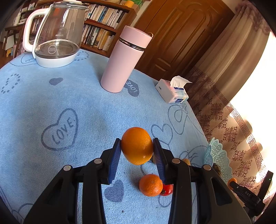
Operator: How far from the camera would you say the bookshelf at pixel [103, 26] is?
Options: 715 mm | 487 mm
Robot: 715 mm
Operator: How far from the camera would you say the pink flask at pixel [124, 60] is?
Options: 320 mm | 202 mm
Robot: 202 mm
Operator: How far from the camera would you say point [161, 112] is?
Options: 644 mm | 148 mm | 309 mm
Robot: 309 mm
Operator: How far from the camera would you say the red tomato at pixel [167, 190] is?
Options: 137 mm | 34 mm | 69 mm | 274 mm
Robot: 137 mm
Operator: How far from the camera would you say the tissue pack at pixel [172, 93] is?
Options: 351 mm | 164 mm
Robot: 351 mm
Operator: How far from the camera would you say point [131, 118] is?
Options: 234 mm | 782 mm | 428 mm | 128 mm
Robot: 234 mm
